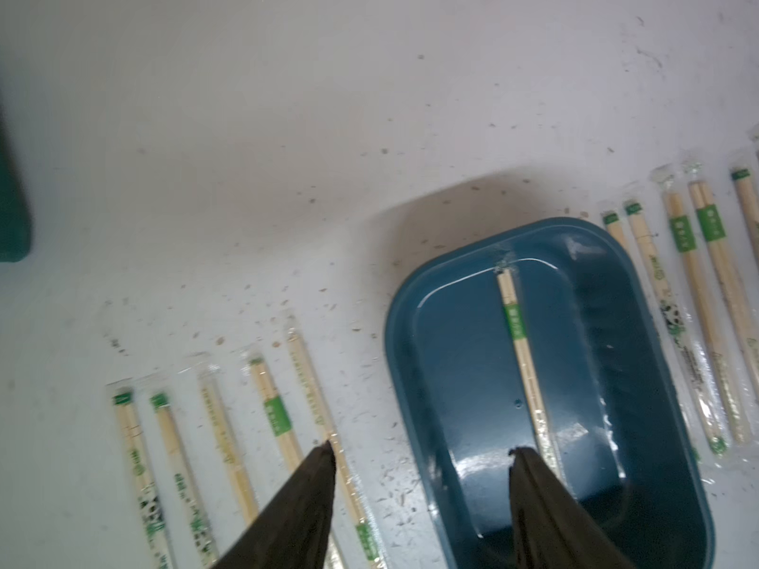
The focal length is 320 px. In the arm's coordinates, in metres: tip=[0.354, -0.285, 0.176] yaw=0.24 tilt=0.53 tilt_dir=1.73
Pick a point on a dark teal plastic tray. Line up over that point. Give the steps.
Dark teal plastic tray: at (597, 352)
Going straight down, the gripper lands at: (414, 363)
Offset right in the picture ≈ 0.145 m
Offset up in the picture ≈ 0.007 m
Picture right, in the arm's axes = (cos(yaw), sin(yaw)) = (cos(0.24), sin(0.24)) = (0.971, 0.238)
Picture up, in the arm's axes = (-sin(yaw), cos(yaw)) = (-0.238, 0.971)
Move = offset right × picture right + offset up × picture up = 0.145 × (0.971, 0.238) + 0.007 × (-0.238, 0.971) = (0.139, 0.041) m
Goal = tip + move = (0.354, -0.285) + (0.139, 0.041) = (0.493, -0.244) m
Distance to move = √(0.139² + 0.041²) = 0.145 m
Lined up to begin with (within 0.02 m)? 0.145 ≥ 0.02, so no
